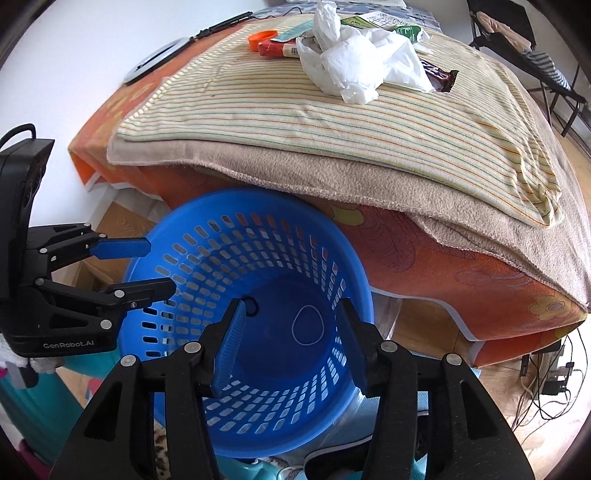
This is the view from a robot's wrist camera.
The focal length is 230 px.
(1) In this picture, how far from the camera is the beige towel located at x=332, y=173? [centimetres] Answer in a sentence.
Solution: Measured from the camera, the beige towel located at x=332, y=173 is 13.8 centimetres away.
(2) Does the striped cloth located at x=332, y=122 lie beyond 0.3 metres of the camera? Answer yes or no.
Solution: no
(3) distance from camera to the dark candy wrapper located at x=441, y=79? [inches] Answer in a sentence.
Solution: The dark candy wrapper located at x=441, y=79 lies at roughly 5.8 inches from the camera.
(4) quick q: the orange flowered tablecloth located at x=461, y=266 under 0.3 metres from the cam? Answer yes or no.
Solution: yes
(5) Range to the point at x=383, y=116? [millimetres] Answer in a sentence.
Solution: The point at x=383, y=116 has a depth from the camera of 148 millimetres.
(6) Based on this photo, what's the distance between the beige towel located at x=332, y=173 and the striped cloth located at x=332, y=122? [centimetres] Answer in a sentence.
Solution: Between the beige towel located at x=332, y=173 and the striped cloth located at x=332, y=122, the distance is 4.9 centimetres.
